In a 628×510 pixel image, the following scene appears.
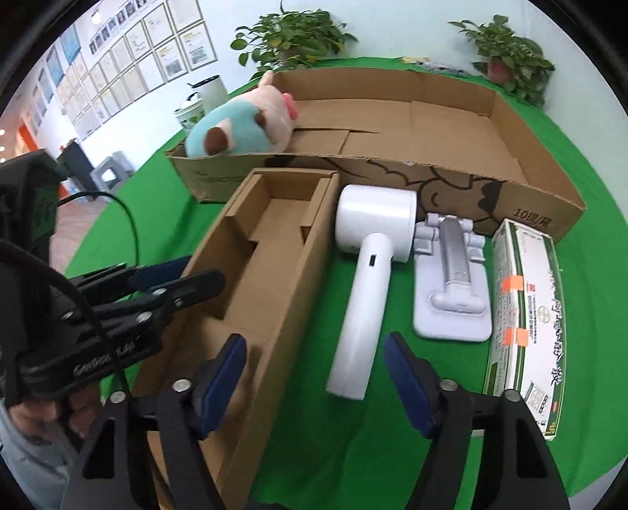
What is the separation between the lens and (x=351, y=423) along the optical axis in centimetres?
14.3

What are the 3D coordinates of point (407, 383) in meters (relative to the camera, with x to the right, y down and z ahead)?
(0.038, 0.045, 0.086)

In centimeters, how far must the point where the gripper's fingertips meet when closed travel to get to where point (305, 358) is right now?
4.9

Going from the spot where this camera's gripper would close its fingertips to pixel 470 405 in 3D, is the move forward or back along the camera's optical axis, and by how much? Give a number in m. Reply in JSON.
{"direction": "back", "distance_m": 0.068}

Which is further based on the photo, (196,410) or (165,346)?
(165,346)

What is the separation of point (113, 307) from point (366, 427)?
0.567 feet

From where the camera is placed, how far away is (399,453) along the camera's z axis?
4.90 inches

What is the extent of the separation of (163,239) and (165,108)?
2.114 m

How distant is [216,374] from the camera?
83 millimetres

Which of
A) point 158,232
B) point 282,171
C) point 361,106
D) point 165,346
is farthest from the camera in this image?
point 361,106

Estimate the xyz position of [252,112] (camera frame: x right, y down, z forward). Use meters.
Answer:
(-0.074, -0.192, 0.235)

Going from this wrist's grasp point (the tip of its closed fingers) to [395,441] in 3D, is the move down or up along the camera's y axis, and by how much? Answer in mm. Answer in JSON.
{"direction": "down", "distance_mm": 81}

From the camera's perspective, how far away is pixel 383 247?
162 millimetres

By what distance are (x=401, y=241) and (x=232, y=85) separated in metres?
1.750

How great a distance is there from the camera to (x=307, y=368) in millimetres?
166

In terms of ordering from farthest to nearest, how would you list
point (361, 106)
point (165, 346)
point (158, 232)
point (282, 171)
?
1. point (361, 106)
2. point (158, 232)
3. point (282, 171)
4. point (165, 346)

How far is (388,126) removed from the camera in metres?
0.331

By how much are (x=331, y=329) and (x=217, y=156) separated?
19.8 cm

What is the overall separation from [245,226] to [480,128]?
465mm

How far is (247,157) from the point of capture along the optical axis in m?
0.202

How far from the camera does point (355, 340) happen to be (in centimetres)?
14.3

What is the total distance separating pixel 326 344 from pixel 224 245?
0.352 ft

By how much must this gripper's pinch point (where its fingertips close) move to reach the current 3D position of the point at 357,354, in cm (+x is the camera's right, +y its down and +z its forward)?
(2.5, 1.4, 1.0)

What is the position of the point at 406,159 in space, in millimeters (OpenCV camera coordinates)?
(120, -149, 275)

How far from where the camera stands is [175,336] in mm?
141

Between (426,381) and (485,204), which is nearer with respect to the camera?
(426,381)

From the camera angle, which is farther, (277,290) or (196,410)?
(277,290)
